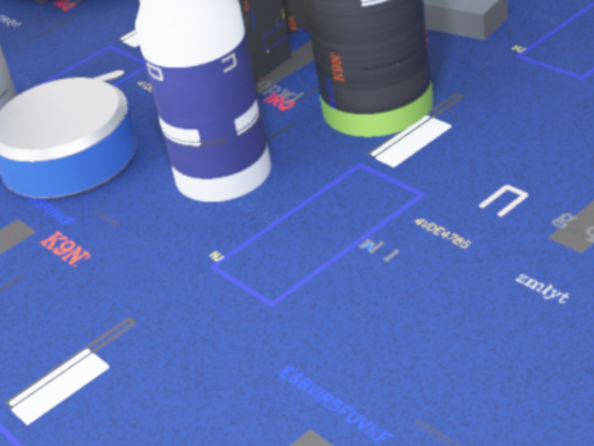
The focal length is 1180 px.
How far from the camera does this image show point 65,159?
26.00 inches

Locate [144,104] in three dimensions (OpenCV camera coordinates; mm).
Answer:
(-97, -76, 750)

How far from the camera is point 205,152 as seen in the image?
63.5cm

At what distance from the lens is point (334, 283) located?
0.587 metres

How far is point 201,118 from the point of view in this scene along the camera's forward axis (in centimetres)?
62.2

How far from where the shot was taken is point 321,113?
709mm

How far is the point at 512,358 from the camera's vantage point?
53.0cm

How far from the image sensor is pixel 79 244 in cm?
64.3

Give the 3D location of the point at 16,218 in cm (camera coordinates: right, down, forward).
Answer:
(-16.2, -0.2, 67.1)

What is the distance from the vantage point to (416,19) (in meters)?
0.652

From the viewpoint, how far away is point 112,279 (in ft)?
2.017
